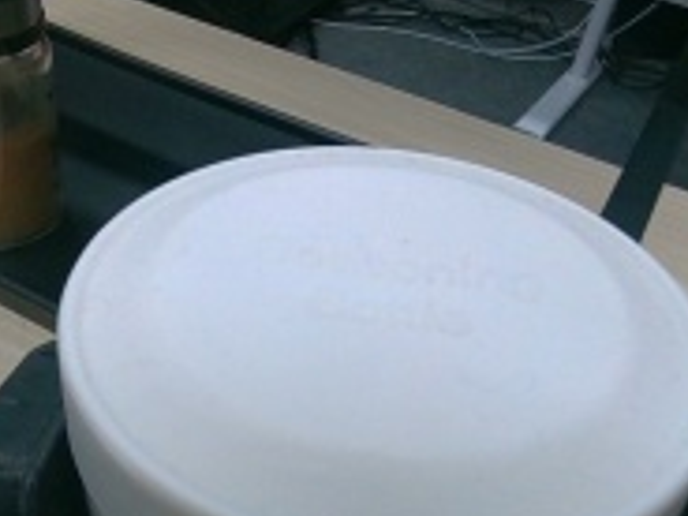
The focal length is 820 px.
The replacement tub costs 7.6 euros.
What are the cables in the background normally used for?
They carry power or data to devices.
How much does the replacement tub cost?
7.6 euros
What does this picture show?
It shows a close view of a large round lid with faint raised lettering, with a glass container to the left and cables on the floor behind.
Which of the spot at pixel (510, 353) and the spot at pixel (117, 61) is at the front, depth-wise?
The spot at pixel (510, 353).
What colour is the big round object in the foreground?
White
quick q: the spot at pixel (248, 200) under 4 centimeters from the cam? Reply YES or NO.
NO.
How far is the white-lidded jar at (387, 446) from where the picture was taken?
About 6.3 centimeters.
